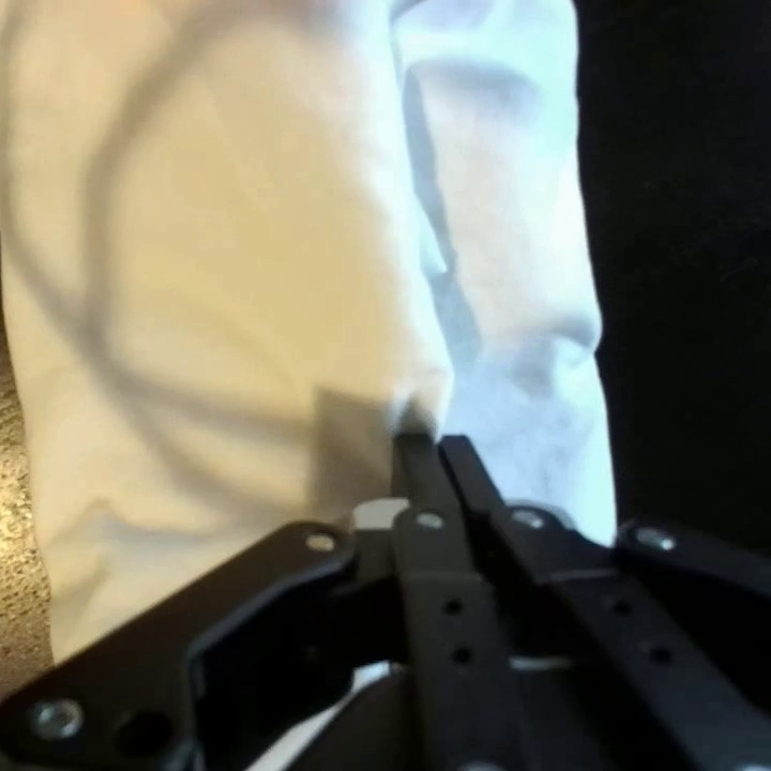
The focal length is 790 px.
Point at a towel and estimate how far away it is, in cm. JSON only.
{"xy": [298, 290], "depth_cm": 17.5}
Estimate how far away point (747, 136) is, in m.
0.224
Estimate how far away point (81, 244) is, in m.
0.191
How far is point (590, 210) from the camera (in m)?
0.225
